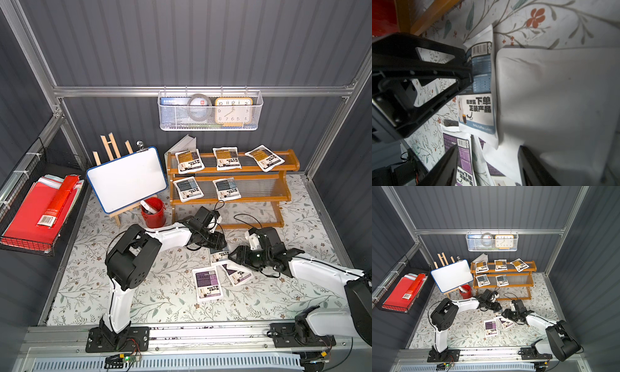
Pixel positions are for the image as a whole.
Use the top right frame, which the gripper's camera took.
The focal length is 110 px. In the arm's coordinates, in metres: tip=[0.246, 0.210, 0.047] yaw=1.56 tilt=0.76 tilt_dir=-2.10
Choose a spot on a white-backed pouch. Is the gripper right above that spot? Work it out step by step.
White-backed pouch: at (563, 97)
Where the gripper would land: (505, 139)
Error right in the image ≈ 0.048 m
Error up in the image ≈ 0.048 m
Image right, in the arm's axes = (cos(yaw), sin(yaw)) = (cos(1.56), sin(1.56)) = (0.011, 1.000)
Image up, in the arm's axes = (-sin(yaw), cos(yaw)) = (-1.000, 0.011)
Move = error right × image right + error up × image up = 0.048 × (0.011, 1.000) + 0.048 × (-1.000, 0.011) = (-0.047, 0.049) m
Goal = tip + move = (0.246, 0.210) + (-0.047, 0.049) = (0.199, 0.259) m
Length of the move = √((-0.047)² + 0.049²) = 0.068 m
Lined up (within 0.02 m)? 0.068 ≥ 0.02, so no
